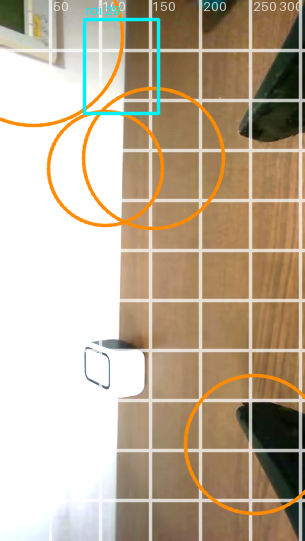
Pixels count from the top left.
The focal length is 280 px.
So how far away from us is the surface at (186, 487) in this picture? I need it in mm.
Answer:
430mm.
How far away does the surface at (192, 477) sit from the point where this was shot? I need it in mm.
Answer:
414mm.
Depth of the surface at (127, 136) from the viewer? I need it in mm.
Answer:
581mm.
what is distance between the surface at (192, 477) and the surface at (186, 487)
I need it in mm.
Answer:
34mm.
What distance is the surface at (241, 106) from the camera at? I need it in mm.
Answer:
314mm.
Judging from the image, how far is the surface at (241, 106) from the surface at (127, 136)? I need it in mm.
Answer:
323mm.
